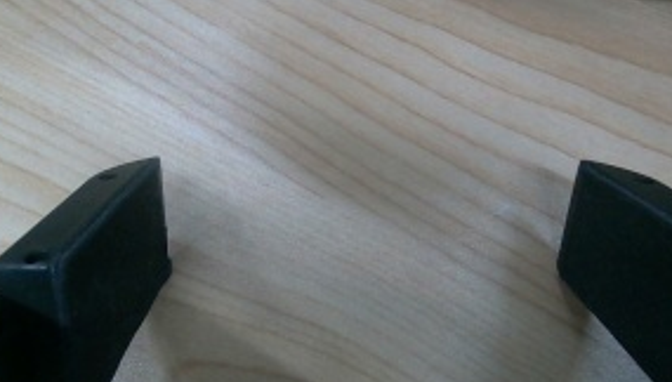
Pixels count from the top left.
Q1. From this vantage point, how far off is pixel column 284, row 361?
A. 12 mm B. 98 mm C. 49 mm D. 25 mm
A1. B

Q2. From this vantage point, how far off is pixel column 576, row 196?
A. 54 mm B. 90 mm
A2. B

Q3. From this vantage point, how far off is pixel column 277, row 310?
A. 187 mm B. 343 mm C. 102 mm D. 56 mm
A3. C

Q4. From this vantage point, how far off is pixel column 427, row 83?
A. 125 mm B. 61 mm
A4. A

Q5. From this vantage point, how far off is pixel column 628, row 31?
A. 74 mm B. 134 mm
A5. B

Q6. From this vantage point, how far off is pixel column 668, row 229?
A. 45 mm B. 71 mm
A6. B

